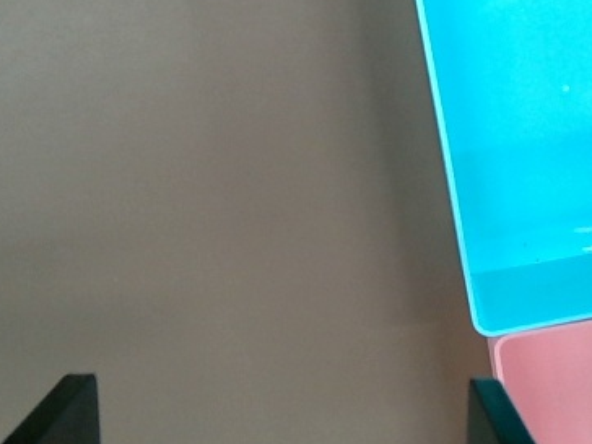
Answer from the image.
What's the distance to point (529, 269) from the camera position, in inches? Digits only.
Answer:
21.9
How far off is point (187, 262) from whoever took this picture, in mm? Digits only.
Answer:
588
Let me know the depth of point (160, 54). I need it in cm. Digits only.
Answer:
53.8
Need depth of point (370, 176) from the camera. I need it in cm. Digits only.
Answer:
55.1
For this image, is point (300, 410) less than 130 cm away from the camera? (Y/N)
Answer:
Y
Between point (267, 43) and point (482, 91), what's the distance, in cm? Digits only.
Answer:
18.9
